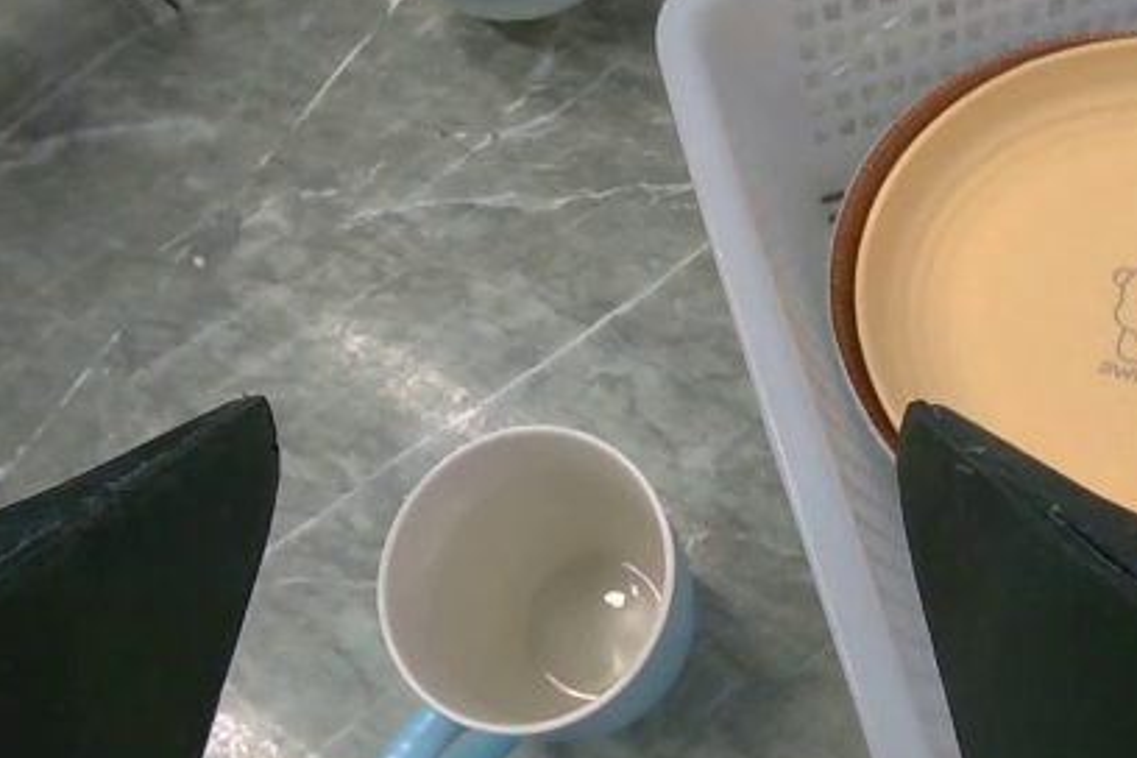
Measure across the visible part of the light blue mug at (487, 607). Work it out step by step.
Physical size ~ 7.8 cm
Edges: (424, 483), (554, 739)
Size in pixels = sqrt((554 - 424)**2 + (739 - 483)**2) = 287 px
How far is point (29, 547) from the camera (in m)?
0.091
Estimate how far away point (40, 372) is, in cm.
47.9
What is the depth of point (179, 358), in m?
0.469
